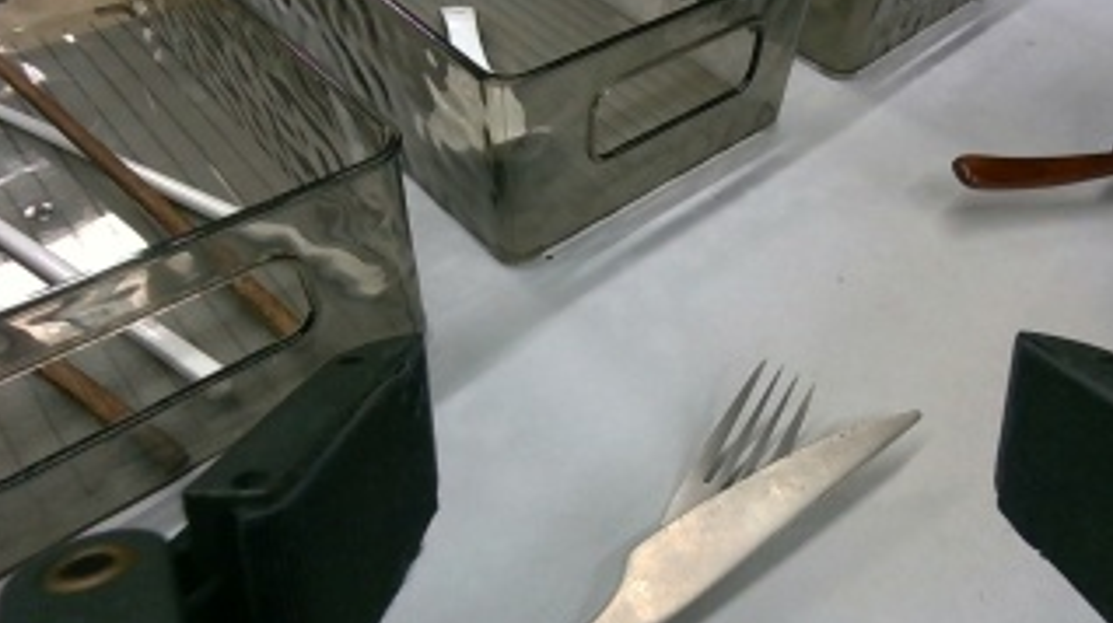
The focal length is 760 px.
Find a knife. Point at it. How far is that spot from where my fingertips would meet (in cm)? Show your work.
Where the fingertips would meet: at (726, 366), depth ~ 11.2 cm
Knife: at (691, 554), depth ~ 19.8 cm
Forward = object depth - fingertip depth = 19.8 - 11.2 = 8.6 cm
Right of the fingertips ~ -0.1 cm
Down from the fingertips ~ 5.5 cm
Total distance = sqrt(forward**2 + right**2 + down**2) = sqrt(8.6**2 + (-0.1)**2 + 5.5**2) = 10.2 cm
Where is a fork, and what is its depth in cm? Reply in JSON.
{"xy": [736, 453], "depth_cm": 22.6}
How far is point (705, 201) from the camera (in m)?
0.301
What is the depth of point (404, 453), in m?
0.087
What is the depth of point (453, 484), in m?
0.214
